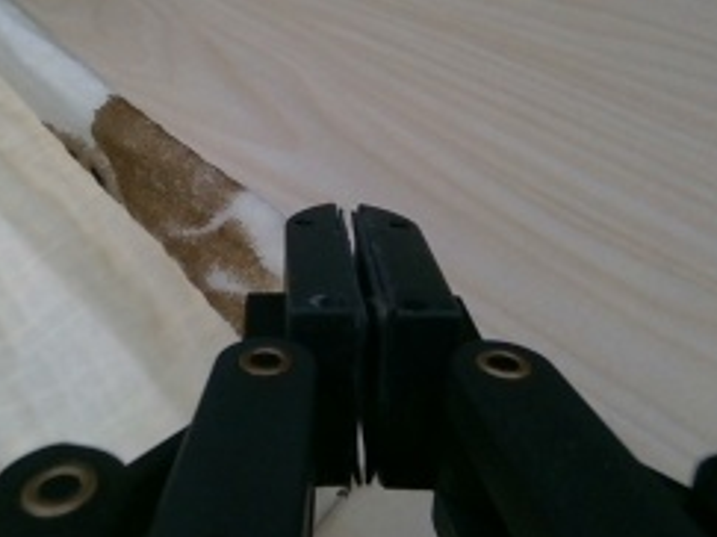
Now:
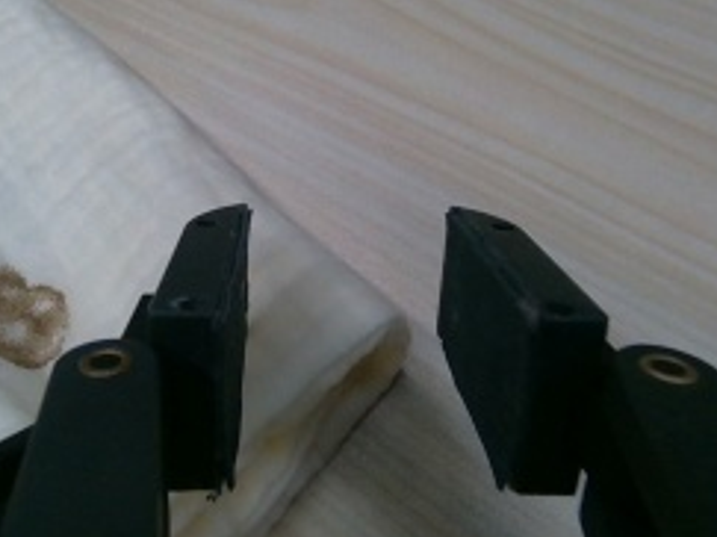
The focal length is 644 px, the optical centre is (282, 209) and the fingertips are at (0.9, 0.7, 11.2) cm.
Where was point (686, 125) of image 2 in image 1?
[614, 279]
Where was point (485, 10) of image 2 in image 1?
[451, 161]
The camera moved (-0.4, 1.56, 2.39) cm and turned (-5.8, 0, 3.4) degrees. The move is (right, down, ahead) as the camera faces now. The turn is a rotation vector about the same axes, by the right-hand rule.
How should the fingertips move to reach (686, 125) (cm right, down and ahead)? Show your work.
Same point in image 1: (614, 279)
Lens distortion: small
Corrected for the turn = (614, 279) rotated by (5.8, 0, -3.4) degrees = (614, 194)
Disparity in x = 614 - 686 = -72 px
Pixels from centre = 614 - 282 = 332 px
Depth = (focal length * move right - pixels from centre * move ahead) / disparity = (644 * (-0.4) - 332 * 2.39) / (-72) = (-257.6 - 793.48) / (-72) = -1051.08 / (-72) = 14.6 cm
Right of the camera = (x - centre x) * depth / focal length = (686 - 282) * 14.6 / 644 = 9.2 cm
Down from the camera = (y - centre y) * depth / focal length = (125 - 209) * 14.6 / 644 = -1.9 cm
Offset = (right, down, depth) - fingertips = (9.2, -1.9, 14.6) - (0.9, 0.7, 11.2) = (8.3, -2.6, 3.4) cm
Between the fingers? no
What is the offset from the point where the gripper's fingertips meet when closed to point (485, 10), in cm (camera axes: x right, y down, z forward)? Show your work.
Same point in image 1: (451, 161)
Lens distortion: small
Corrected for the turn = (451, 161) rotated by (5.8, 0, -3.4) degrees = (448, 85)
Disparity in y = 85 - 10 = 75 px
Pixels from centre = 85 - 209 = -124 px
Depth = (focal length * move down - pixels from centre * move ahead) / disparity = (644 * 1.56 - (-124) * 2.39) / 75 = (1004.64 - (-296.36)) / 75 = 1301 / 75 = 17.3 cm
Right of the camera = (x - centre x) * depth / focal length = (485 - 282) * 17.3 / 644 = 5.5 cm
Down from the camera = (y - centre y) * depth / focal length = (10 - 209) * 17.3 / 644 = -5.3 cm
Offset = (right, down, depth) - fingertips = (5.5, -5.3, 17.3) - (0.9, 0.7, 11.2) = (4.6, -6.0, 6.1) cm
Between the fingers? no
